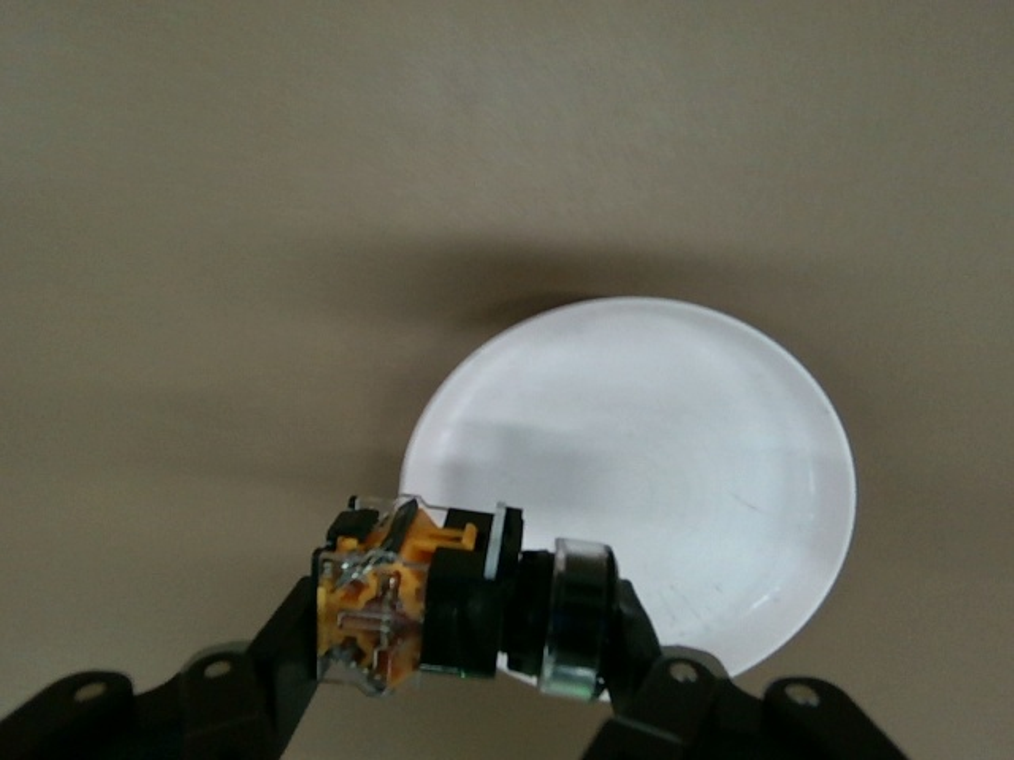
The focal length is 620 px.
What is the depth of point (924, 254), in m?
0.233
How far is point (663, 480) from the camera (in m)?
0.267
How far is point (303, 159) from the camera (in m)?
0.238
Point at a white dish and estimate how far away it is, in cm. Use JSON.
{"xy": [650, 428], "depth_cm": 26.1}
